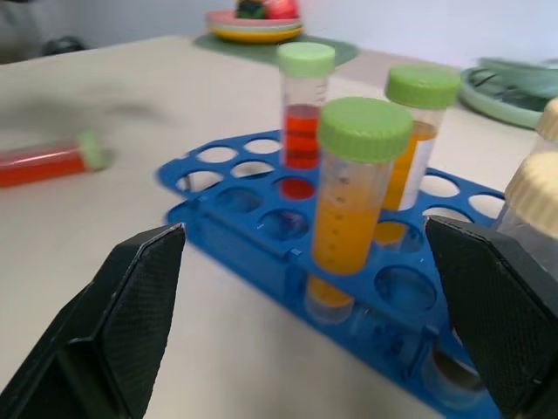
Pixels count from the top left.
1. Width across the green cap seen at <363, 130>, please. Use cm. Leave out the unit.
3.2
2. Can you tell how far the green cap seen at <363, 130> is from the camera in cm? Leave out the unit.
12.0
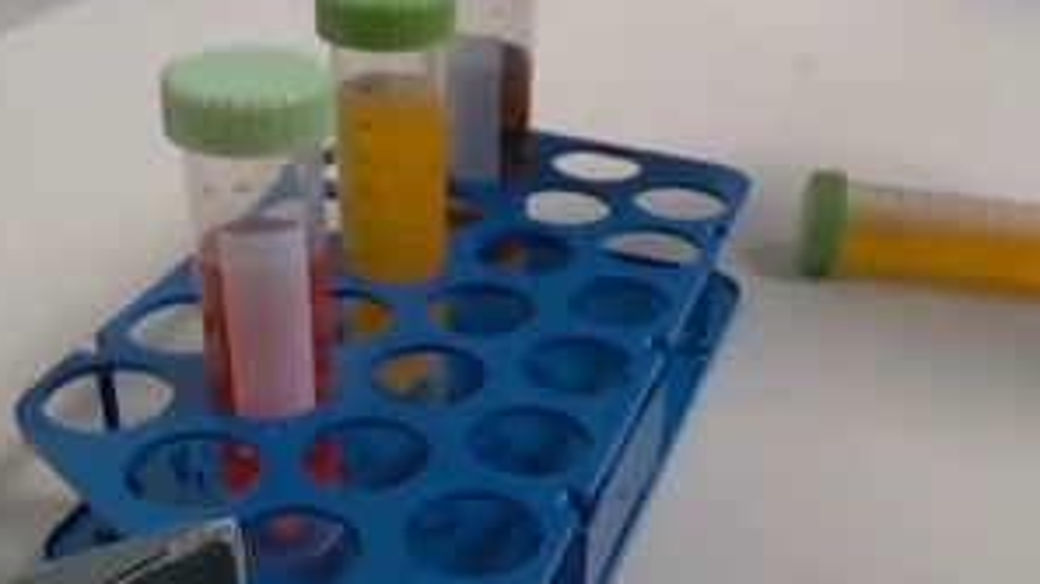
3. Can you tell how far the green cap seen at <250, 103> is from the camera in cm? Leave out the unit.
26.3
